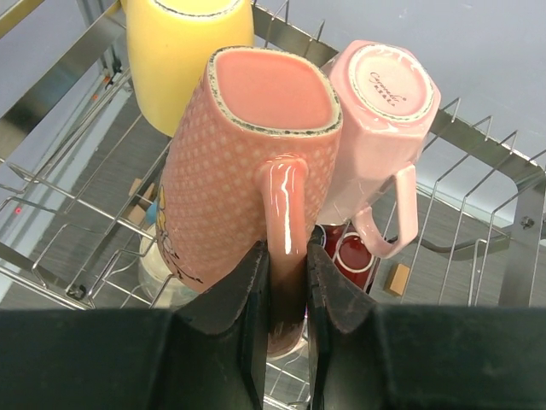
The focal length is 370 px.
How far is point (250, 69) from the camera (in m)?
0.138
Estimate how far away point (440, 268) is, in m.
0.676
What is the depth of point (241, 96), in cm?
13.0
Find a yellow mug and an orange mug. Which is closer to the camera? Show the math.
Yellow mug: at (180, 30), depth ≈ 19.4 cm
Orange mug: at (253, 149), depth ≈ 12.5 cm
Comparison: 12.5 < 19.4
Closer to the camera: orange mug
